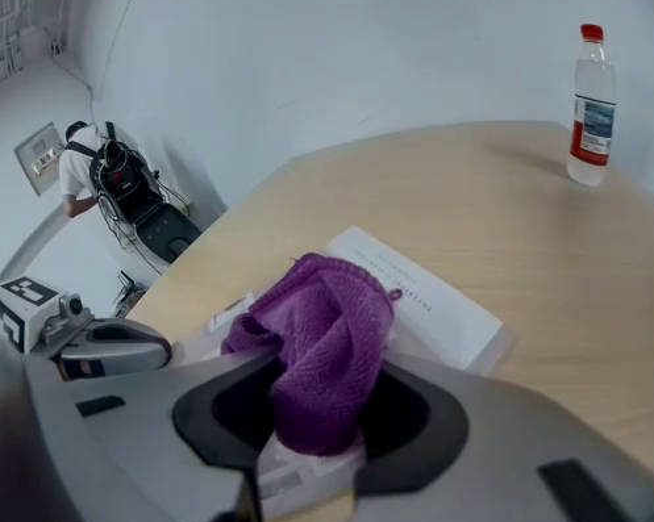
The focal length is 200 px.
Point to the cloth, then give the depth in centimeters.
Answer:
(323, 338), 8 cm
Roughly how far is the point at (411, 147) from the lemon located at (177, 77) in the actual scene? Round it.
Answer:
lemon not visible
